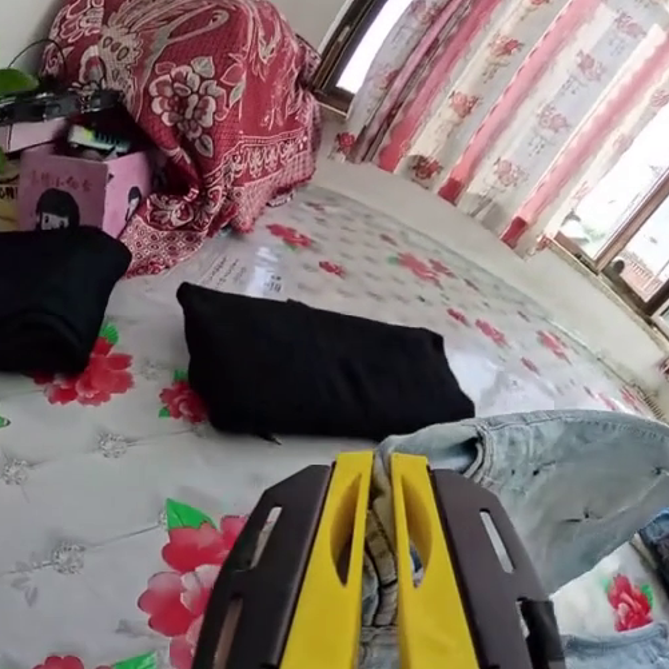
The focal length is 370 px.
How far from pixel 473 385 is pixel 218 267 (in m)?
0.629

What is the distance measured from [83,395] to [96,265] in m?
0.196

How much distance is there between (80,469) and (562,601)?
71.6cm

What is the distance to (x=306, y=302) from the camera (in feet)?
2.680

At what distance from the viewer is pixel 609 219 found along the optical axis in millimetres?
1804

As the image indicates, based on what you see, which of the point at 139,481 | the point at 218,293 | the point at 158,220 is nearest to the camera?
the point at 139,481

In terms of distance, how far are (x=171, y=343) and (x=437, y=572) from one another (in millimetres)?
545

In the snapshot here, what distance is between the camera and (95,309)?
1.517 feet

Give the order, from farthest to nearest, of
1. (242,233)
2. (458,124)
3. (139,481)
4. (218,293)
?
(458,124) → (242,233) → (218,293) → (139,481)

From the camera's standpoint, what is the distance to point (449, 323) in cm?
107.6

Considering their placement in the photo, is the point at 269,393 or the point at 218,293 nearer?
the point at 269,393

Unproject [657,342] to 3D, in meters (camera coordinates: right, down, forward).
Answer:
(2.008, -0.106, 1.845)

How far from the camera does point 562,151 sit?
1.392 meters

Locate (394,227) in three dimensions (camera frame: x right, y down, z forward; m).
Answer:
(0.239, -0.457, 1.582)

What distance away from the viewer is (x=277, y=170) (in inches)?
46.71

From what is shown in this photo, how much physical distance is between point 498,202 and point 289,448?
155.1 cm

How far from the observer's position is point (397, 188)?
1.630 metres

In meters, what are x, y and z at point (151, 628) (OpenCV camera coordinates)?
(-0.175, 0.238, 0.239)

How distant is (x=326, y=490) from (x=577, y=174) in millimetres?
1912

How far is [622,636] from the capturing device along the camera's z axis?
0.363 m

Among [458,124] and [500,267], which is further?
[500,267]

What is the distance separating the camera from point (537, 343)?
137.0 cm
